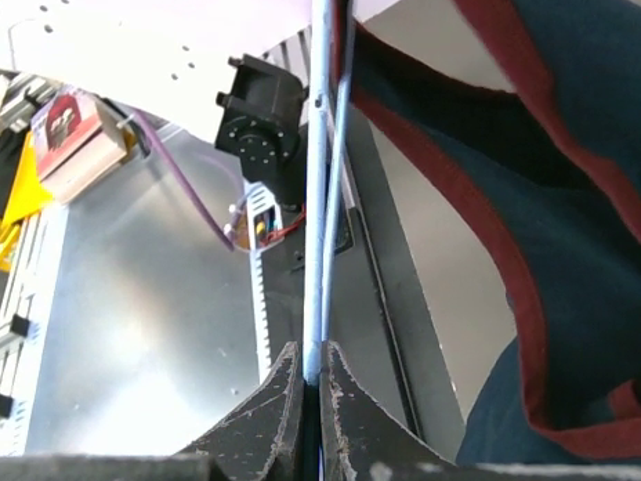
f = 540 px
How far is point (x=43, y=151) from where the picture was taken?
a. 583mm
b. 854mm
b
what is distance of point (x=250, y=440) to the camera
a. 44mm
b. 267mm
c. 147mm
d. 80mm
d
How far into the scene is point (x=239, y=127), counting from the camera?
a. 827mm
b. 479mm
b
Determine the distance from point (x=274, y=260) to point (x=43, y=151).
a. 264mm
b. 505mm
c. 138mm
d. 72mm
b
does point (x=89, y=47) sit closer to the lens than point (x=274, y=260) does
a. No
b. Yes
b
